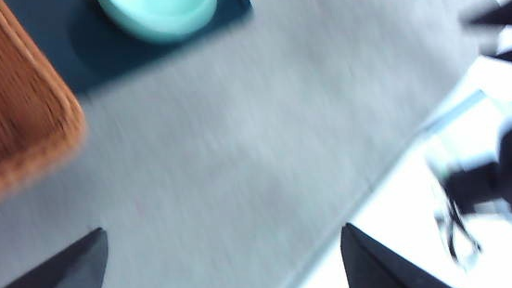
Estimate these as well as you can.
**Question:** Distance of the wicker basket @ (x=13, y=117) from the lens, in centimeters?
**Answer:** Close to 33.4 cm.

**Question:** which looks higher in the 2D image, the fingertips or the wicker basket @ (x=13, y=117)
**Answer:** In the 2D image, the wicker basket @ (x=13, y=117) appears higher than the fingertips.

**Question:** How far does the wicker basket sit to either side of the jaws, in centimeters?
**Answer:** Best guess: 16.9 cm to the left.

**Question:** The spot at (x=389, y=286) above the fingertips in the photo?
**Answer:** No.

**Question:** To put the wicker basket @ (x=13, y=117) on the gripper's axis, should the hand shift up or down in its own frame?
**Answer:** It's down.

